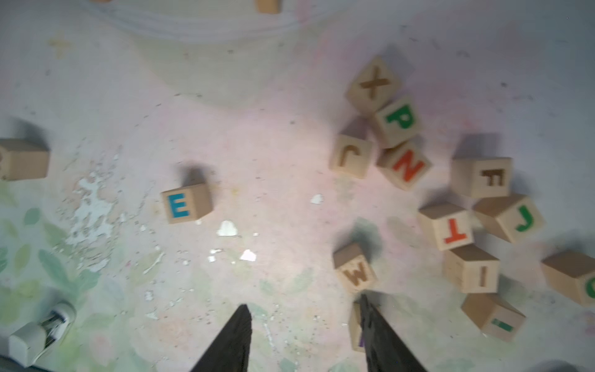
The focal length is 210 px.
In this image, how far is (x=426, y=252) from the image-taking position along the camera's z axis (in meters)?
0.216

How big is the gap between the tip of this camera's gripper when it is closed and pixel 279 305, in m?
0.159

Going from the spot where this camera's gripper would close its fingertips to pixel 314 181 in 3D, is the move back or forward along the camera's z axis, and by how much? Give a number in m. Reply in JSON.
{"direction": "forward", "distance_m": 0.116}

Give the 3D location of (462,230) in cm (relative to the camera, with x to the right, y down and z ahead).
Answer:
(14.1, 3.1, 18.2)

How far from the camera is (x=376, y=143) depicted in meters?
0.201

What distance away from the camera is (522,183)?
0.653 feet

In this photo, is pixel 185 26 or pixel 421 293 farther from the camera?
pixel 421 293

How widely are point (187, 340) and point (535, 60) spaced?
44.3cm

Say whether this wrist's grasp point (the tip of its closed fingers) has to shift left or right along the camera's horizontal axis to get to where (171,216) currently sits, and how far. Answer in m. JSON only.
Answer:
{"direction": "left", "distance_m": 0.121}

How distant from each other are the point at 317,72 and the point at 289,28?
1.70 inches

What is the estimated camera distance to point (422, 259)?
0.218 m

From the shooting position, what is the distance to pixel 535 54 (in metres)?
0.181

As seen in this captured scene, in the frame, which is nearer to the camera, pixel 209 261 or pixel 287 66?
pixel 287 66

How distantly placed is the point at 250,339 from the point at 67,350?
1.128 ft

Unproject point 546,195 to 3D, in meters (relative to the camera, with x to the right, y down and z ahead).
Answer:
(0.235, 0.003, 0.199)

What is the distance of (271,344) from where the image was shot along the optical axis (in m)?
0.246

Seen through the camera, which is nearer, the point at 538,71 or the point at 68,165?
the point at 538,71

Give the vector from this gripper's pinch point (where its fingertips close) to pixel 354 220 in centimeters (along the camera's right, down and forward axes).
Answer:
(5.4, -2.3, 12.0)

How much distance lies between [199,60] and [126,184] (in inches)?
5.67

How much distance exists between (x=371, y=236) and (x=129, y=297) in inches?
11.25

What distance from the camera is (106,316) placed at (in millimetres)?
252

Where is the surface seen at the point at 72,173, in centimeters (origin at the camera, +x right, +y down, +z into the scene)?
(-24.6, -1.9, 22.5)

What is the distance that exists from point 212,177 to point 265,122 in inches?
3.02

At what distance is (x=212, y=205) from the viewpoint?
22.1 cm

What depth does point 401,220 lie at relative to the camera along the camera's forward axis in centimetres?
21.2
